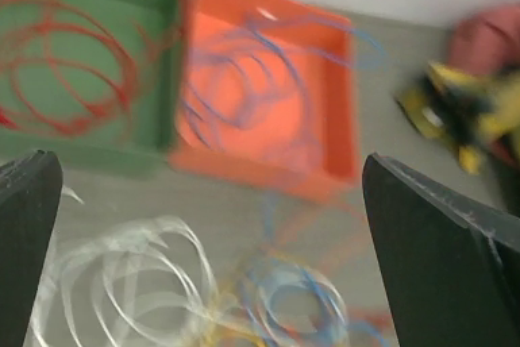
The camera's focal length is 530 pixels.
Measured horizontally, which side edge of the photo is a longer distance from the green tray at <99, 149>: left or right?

right

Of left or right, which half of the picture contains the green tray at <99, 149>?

left

